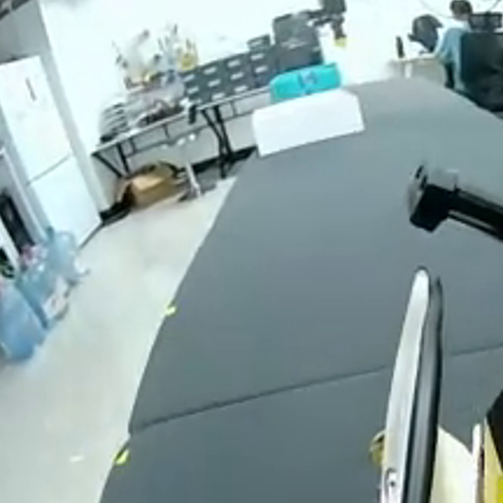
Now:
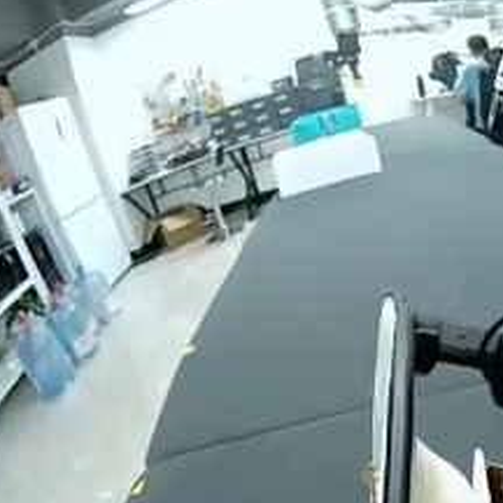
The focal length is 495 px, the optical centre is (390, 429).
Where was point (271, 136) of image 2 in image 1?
[246, 94]
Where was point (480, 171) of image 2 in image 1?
[462, 131]
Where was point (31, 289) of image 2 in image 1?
[0, 252]
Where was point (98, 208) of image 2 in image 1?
[69, 168]
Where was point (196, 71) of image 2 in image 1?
[172, 28]
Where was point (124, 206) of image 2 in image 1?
[95, 165]
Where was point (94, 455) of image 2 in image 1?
[65, 418]
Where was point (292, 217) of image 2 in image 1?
[272, 175]
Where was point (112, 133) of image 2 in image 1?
[84, 92]
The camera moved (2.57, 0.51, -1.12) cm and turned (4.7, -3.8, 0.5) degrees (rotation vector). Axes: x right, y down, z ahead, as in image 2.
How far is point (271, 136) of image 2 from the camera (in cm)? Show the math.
In image 1: (246, 94)
Lens distortion: too large to triangulate
Depth ≈ 413.6 cm
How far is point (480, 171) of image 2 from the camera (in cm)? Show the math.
In image 1: (462, 131)
Lens distortion: too large to triangulate
Depth ≈ 109.5 cm
